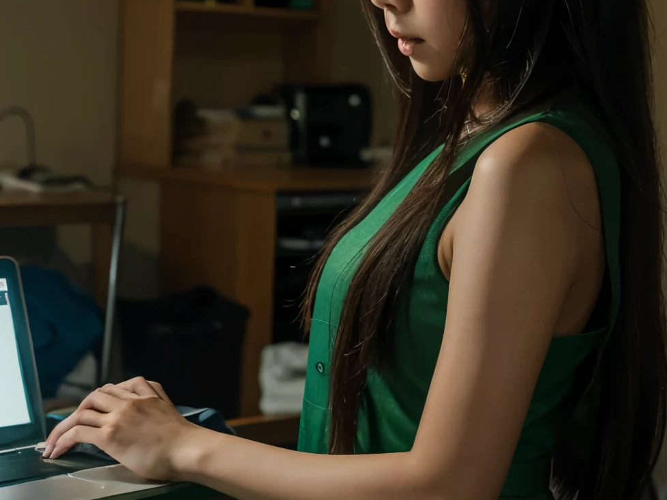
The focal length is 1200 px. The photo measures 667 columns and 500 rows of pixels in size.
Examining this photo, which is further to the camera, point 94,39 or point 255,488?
point 94,39

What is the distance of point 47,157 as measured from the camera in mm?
3449

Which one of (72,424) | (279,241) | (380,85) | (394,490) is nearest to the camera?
(394,490)

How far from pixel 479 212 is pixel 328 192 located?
2.29 m

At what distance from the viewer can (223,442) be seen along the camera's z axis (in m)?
1.06

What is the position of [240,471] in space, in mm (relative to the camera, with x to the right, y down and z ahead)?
(-80, 189, 1030)

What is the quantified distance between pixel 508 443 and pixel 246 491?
225 millimetres

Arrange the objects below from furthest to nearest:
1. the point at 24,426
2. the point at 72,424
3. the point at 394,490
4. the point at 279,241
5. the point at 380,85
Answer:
1. the point at 380,85
2. the point at 279,241
3. the point at 24,426
4. the point at 72,424
5. the point at 394,490

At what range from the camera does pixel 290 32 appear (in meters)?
4.07

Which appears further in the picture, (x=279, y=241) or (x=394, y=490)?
(x=279, y=241)

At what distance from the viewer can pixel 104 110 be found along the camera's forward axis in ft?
11.8

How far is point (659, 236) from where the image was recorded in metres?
1.11

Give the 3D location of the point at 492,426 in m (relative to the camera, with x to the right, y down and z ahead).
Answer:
(0.12, 0.14, 0.97)

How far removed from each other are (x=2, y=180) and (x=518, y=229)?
2155mm

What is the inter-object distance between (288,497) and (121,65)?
2.77m

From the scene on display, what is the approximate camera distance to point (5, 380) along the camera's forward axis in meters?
1.39

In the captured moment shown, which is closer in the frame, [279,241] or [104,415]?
[104,415]

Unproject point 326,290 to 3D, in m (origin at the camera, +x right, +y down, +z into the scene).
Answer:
(-0.01, 0.04, 1.15)

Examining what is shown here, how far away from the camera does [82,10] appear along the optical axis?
3491 mm

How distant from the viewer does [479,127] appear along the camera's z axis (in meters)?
1.10

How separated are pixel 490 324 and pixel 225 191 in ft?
7.79

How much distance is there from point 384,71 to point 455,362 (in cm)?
320

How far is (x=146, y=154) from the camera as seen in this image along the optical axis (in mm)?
3578
